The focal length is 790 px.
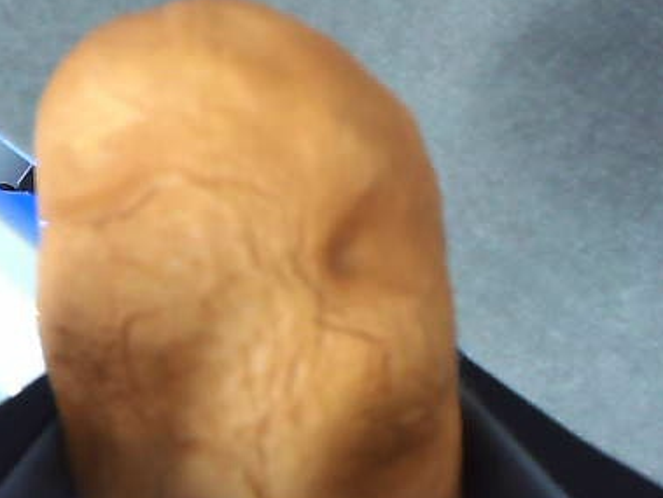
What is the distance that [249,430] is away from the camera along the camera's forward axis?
0.084 metres

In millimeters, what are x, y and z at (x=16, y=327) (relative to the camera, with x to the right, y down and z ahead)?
(-124, 31, 305)

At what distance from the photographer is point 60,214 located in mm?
87

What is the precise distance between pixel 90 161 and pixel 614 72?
0.223 meters

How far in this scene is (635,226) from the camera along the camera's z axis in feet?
0.898

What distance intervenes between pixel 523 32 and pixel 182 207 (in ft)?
0.697

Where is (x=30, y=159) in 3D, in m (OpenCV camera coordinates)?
(-0.115, -0.034, 0.294)

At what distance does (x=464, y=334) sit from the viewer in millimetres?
287

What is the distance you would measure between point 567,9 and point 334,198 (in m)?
0.208

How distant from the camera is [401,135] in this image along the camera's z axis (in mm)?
96

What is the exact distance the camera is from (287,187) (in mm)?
84

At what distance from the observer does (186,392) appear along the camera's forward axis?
0.084 meters

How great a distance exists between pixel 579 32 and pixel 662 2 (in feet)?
0.086

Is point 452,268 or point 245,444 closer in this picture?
point 245,444

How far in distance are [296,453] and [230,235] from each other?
0.024 m

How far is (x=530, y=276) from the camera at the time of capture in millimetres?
281

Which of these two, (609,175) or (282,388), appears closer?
(282,388)

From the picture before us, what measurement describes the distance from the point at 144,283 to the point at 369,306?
25 millimetres

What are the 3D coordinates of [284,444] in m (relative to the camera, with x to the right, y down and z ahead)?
(-0.005, 0.021, 0.084)

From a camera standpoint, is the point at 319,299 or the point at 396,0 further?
the point at 396,0

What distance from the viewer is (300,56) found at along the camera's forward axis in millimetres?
90
